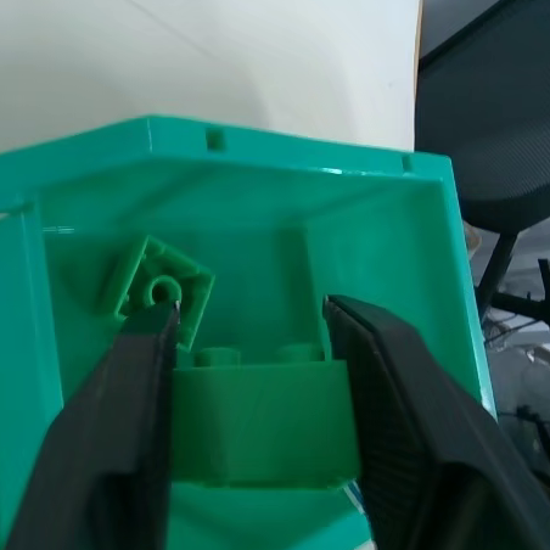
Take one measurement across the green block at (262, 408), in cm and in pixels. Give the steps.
Actual size ≈ 2.0 cm
Endpoints: (261, 364), (266, 488)
Size in pixels = √((266 - 261)² + (488 - 364)²) = 124 px
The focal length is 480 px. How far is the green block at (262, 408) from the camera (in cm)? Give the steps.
Distance from the camera = focal length · actual size / size in pixels = 480 · 2.0 / 124 = 7.7 cm
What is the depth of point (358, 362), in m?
0.08
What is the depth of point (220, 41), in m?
0.24
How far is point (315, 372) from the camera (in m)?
0.08
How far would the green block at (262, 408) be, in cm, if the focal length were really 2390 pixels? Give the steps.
Distance from the camera = focal length · actual size / size in pixels = 2390 · 2.0 / 124 = 38.5 cm
